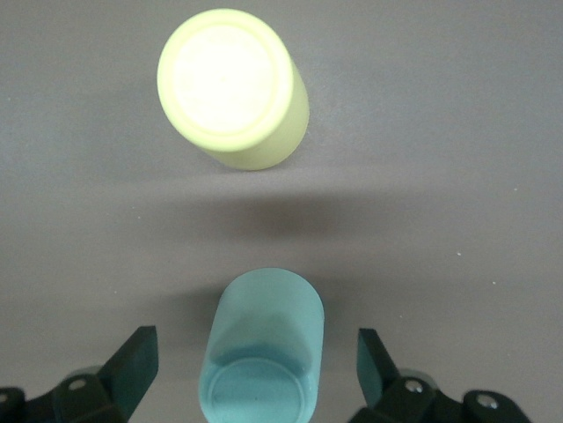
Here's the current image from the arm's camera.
1. How far from the camera would you say point column 18, row 265 is?
The camera sees point column 18, row 265 at a depth of 23.7cm.
2. Where along the depth axis is point column 342, row 267, counting from the camera?
Point column 342, row 267 is at a depth of 23.0cm.
3. How much extra distance from the camera does point column 111, row 212 have compared with point column 260, row 50?
Subtracting the depth of point column 260, row 50 from that of point column 111, row 212 gives 9.5cm.
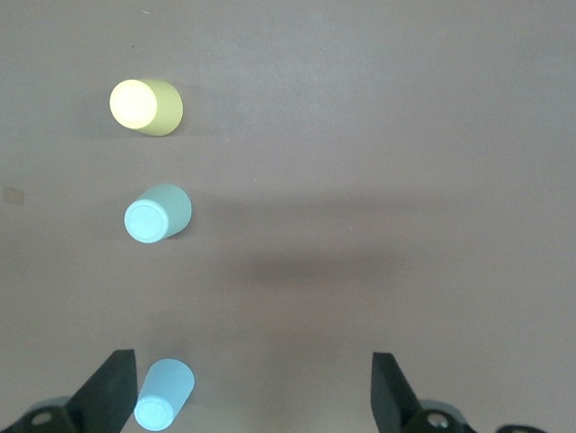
4. How far from the camera would you say point column 110, row 321 is?
The camera sees point column 110, row 321 at a depth of 61.5cm.
5. Where along the depth axis is point column 142, row 272, counting from the camera?
Point column 142, row 272 is at a depth of 59.8cm.
